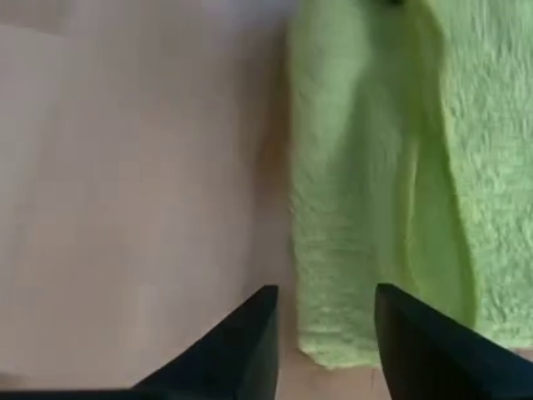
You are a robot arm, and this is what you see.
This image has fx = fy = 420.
How much more forward travel do the fingers need to be level with the green towel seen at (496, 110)? Roughly is fine.

Estimated 8 cm.

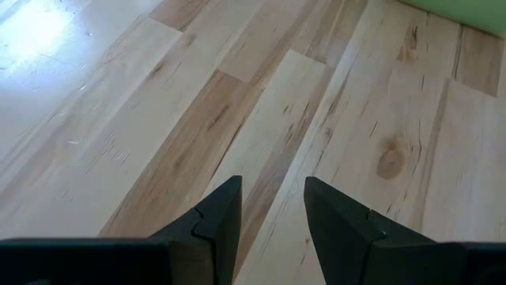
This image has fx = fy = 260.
How much more forward travel do the fingers need to be level with the green towel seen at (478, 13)? Roughly is fine.

Estimated 16 cm.

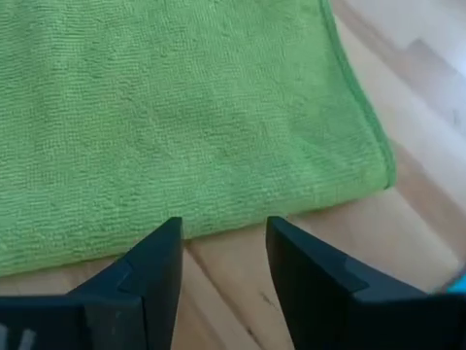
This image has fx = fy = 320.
How much more forward travel do the fingers need to be level with the green towel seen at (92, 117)? Roughly is fine.

Estimated 5 cm.

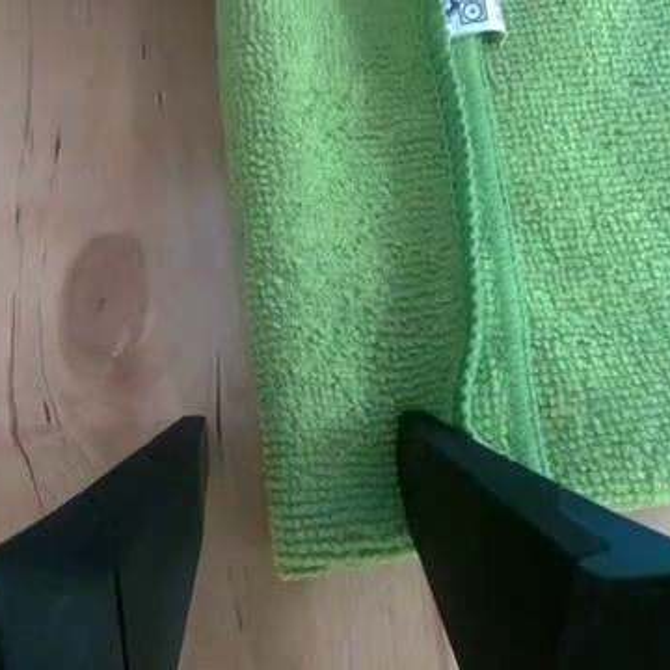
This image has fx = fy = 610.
How much more forward travel do the fingers need to be level with the green towel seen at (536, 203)? Roughly is fine.

Estimated 1 cm.

